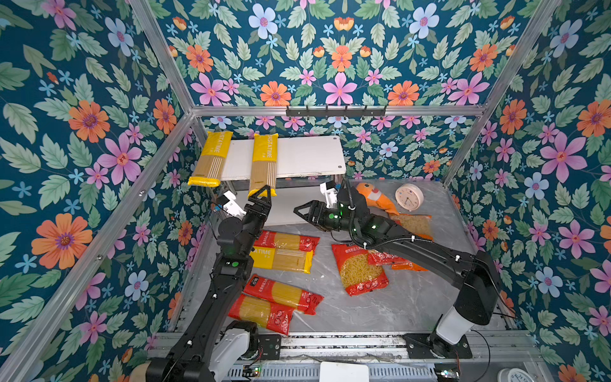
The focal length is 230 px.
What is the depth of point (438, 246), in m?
0.508
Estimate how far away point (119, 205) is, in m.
0.641
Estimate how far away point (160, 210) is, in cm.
82.1
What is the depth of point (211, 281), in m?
0.535
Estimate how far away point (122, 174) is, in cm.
66.3
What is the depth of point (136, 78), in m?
0.703
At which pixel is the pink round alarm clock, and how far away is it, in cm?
(409, 196), 106.5 cm
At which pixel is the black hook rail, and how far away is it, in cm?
(307, 113), 93.5 cm
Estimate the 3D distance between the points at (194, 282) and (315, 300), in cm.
48.8
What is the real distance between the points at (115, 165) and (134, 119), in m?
0.158
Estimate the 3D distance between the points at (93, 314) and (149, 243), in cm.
23.8
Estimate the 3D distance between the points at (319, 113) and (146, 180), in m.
0.640
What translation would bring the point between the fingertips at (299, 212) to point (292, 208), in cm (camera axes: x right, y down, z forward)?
-1.8, -1.5, -2.8
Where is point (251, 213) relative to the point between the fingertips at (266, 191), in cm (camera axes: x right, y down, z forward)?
-2.2, 6.3, -7.8
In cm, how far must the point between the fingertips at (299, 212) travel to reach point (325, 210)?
10.4
